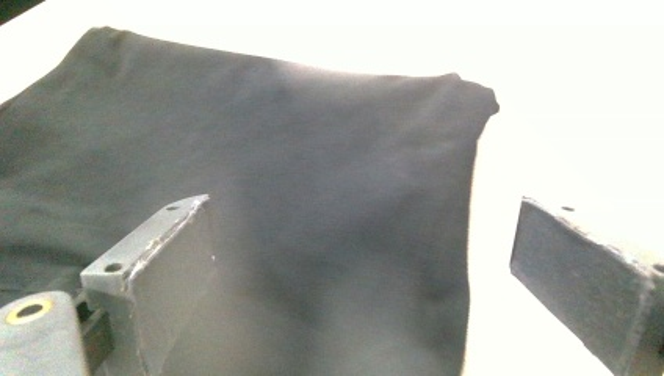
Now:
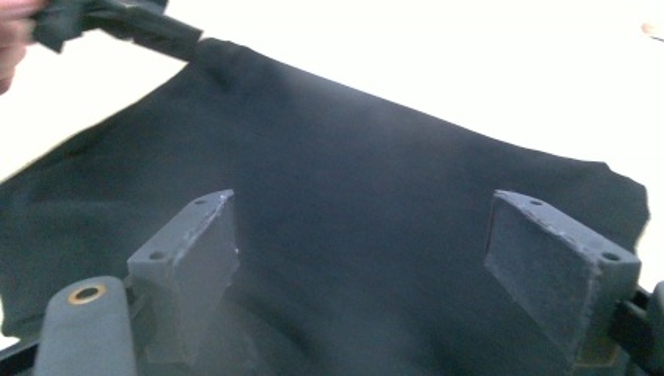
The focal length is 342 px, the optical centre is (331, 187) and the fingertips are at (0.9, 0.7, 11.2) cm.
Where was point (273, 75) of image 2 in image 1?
[156, 54]
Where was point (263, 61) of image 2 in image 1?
[145, 42]
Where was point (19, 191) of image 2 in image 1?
out of view
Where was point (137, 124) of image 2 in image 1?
[17, 120]
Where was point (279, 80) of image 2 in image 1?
[162, 57]
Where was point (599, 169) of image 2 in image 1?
[450, 81]
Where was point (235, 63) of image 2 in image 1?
[116, 48]
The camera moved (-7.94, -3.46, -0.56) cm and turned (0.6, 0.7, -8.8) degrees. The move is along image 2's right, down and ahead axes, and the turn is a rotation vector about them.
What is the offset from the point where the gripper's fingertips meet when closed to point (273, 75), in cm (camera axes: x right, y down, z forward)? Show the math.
Same point in image 1: (156, 54)
Lens distortion: small
With the camera's turn undone = (156, 54) rotated by (-0.6, -0.7, 8.8) degrees = (174, 32)
Shift in x = 174 - 273 = -99 px
Pixels from centre = 174 - 331 = -157 px
Depth = (focal length * move right - pixels from centre * move ahead) / shift = (342 * (-7.94) - (-157) * (-0.56)) / (-99) = (-2715.48 - 87.92) / (-99) = -2803.4 / (-99) = 28.3 cm
Right of the camera = (x - centre x) * depth / focal length = (273 - 331) * 28.3 / 342 = -4.8 cm
Down from the camera = (y - centre y) * depth / focal length = (75 - 187) * 28.3 / 342 = -9.3 cm
Offset = (right, down, depth) - fingertips = (-4.8, -9.3, 28.3) - (0.9, 0.7, 11.2) = (-5.7, -10.0, 17.1) cm
Would the fingertips close on that exact spot? no
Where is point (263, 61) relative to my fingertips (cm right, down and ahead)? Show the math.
Same point in image 1: (145, 42)
Lens distortion: small
With the camera's turn undone = (145, 42) rotated by (-0.6, -0.7, 8.8) degrees = (165, 18)
Shift in x = 165 - 263 = -98 px
Pixels from centre = 165 - 331 = -166 px
Depth = (focal length * move right - pixels from centre * move ahead) / shift = (342 * (-7.94) - (-166) * (-0.56)) / (-98) = (-2715.48 - 92.96) / (-98) = -2808.44 / (-98) = 28.7 cm
Right of the camera = (x - centre x) * depth / focal length = (263 - 331) * 28.7 / 342 = -5.7 cm
Down from the camera = (y - centre y) * depth / focal length = (61 - 187) * 28.7 / 342 = -10.6 cm
Offset = (right, down, depth) - fingertips = (-5.7, -10.6, 28.7) - (0.9, 0.7, 11.2) = (-6.6, -11.3, 17.5) cm
Would the fingertips close on that exact spot? no
